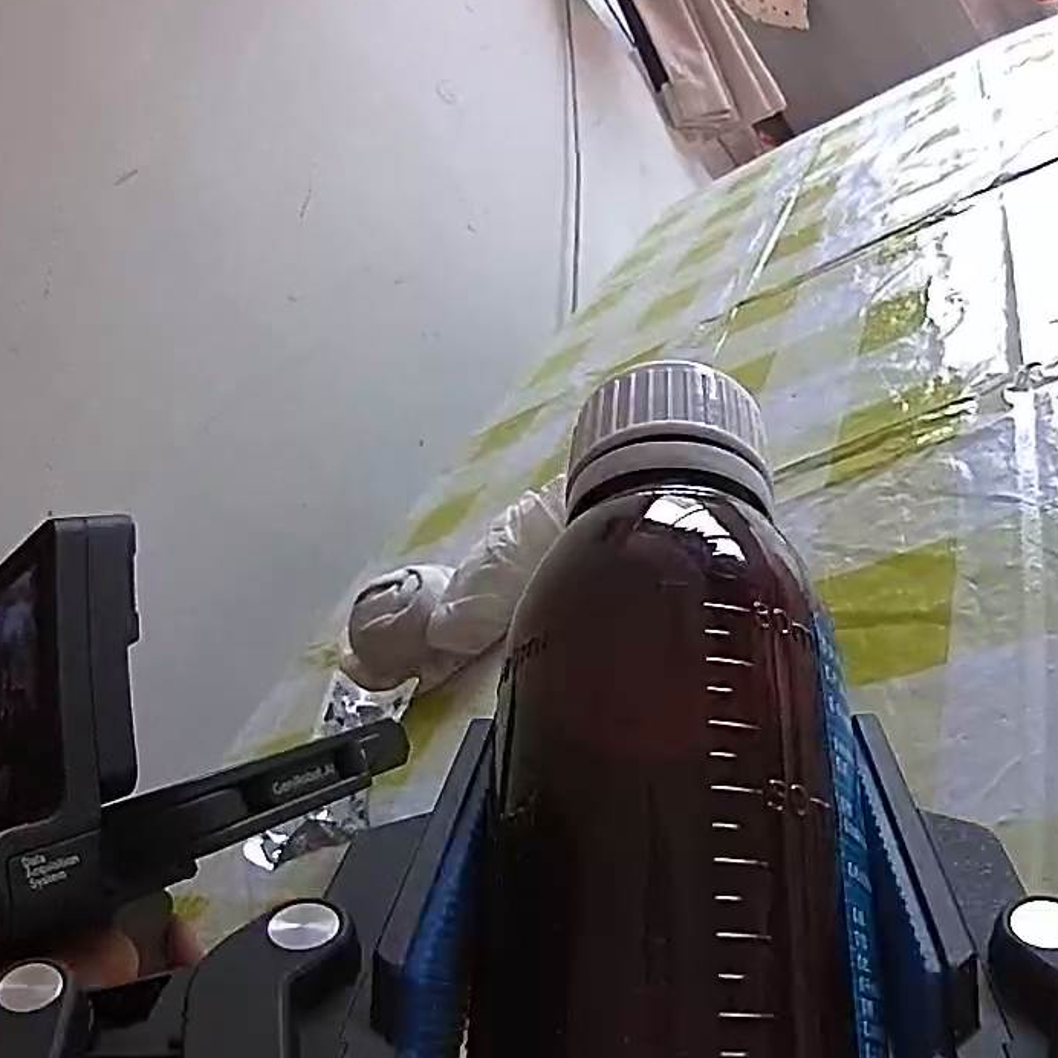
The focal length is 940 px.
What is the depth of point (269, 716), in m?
0.520
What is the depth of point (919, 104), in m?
0.817
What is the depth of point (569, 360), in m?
0.775
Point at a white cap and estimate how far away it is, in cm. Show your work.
Location: (667, 410)
Opposite edges: (572, 434), (763, 434)
Size in pixels = 763 − 572 = 191 px
Actual size ≈ 2.7 cm
Distance from the camera = focal length × actual size ÷ size in pixels = 940 × 2.7 ÷ 191 = 13.3 cm
